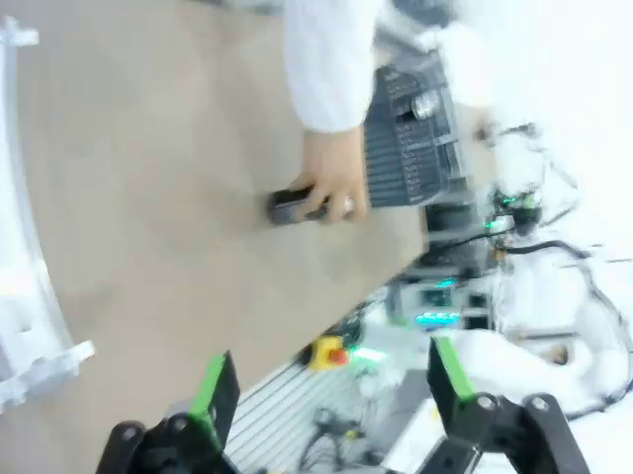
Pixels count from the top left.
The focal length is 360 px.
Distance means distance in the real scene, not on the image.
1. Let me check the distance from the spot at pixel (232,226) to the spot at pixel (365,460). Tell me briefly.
They're about 88.8 cm apart.
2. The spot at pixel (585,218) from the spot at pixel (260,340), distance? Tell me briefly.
They're about 384.1 cm apart.
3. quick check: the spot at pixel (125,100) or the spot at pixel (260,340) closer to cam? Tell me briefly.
The spot at pixel (125,100) is the nearer one.
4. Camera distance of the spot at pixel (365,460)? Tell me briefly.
Roughly 99.6 cm.
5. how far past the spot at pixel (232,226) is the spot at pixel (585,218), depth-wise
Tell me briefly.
by 255.7 cm
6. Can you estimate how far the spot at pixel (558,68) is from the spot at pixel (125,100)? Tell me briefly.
Roughly 395.8 cm in a straight line.
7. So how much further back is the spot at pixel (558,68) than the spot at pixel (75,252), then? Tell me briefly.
My estimate is 242.6 cm.
